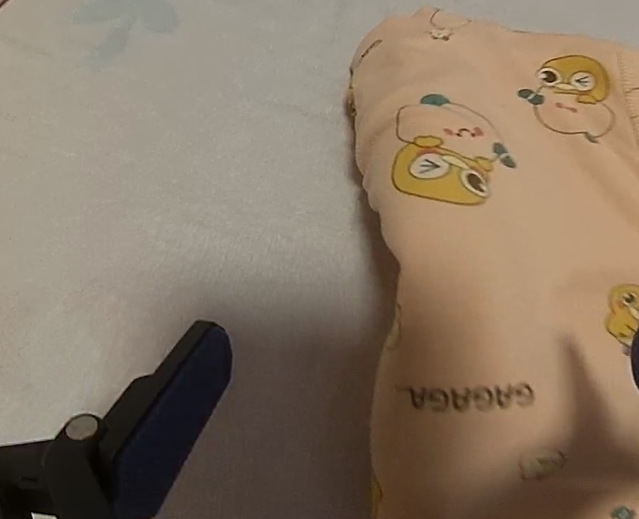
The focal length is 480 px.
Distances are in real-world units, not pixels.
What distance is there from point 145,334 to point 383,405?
0.077 m

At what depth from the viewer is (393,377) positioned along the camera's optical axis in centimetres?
11.9

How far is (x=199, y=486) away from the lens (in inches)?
4.96

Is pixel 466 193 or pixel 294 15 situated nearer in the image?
pixel 466 193

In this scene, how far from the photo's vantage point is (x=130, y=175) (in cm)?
17.1

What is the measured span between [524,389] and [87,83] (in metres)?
0.210

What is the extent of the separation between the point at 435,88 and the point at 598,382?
0.353 ft

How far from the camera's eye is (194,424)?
95 mm

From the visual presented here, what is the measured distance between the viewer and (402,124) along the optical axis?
145 millimetres

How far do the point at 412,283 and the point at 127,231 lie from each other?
0.332 ft

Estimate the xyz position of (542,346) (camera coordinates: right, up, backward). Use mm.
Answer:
(57, -24, -114)

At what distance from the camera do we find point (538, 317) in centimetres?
11.8

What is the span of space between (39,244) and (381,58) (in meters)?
0.149

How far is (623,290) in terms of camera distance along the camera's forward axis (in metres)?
0.128

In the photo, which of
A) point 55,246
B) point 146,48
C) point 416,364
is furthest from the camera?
point 146,48

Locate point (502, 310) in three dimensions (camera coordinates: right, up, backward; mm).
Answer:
(46, -14, -116)

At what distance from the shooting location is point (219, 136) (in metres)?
0.180

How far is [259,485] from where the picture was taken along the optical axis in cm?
12.7

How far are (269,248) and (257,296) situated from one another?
0.057 feet

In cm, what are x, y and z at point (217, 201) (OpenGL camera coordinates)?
(-3.6, 1.9, -16.7)

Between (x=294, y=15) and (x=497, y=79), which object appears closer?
(x=497, y=79)

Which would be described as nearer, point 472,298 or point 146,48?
point 472,298

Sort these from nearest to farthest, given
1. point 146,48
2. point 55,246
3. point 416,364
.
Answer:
1. point 416,364
2. point 55,246
3. point 146,48
